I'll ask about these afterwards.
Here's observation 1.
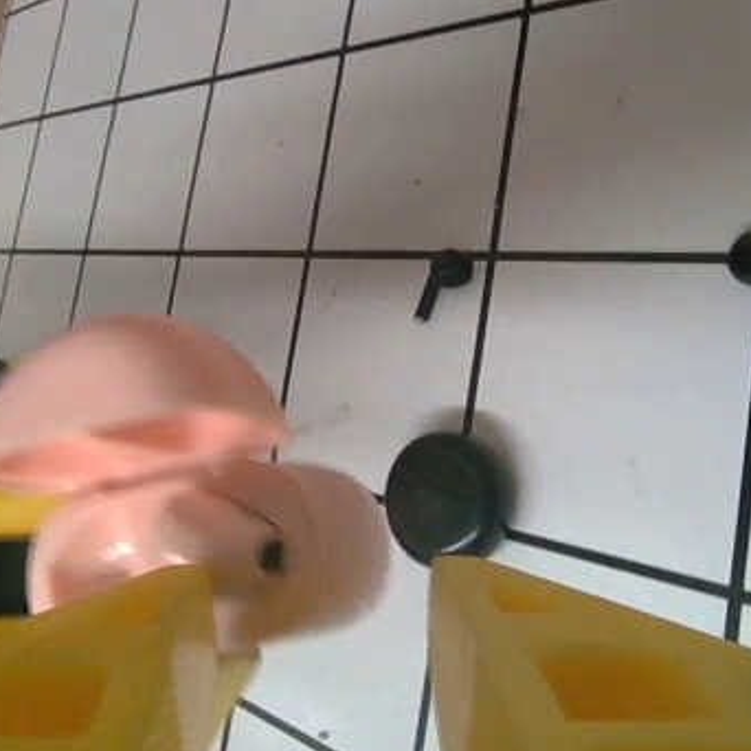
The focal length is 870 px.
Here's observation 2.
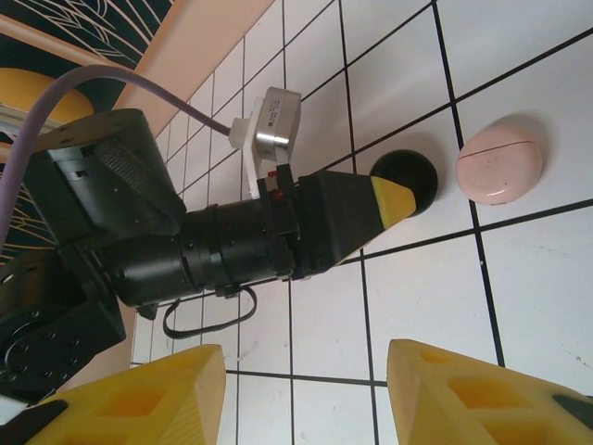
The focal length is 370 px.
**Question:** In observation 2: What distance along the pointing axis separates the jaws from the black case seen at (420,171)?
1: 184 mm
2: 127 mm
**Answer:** 1

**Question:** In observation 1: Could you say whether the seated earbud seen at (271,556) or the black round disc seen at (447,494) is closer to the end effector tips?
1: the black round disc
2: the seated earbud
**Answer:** 2

